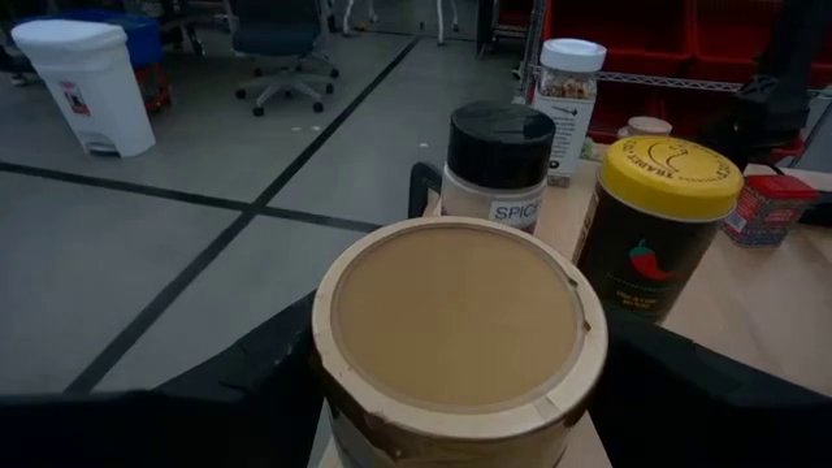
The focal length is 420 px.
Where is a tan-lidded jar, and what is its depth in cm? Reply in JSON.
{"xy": [455, 337], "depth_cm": 8.6}
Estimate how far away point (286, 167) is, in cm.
223.4
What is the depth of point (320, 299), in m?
0.08
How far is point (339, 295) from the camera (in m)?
0.09
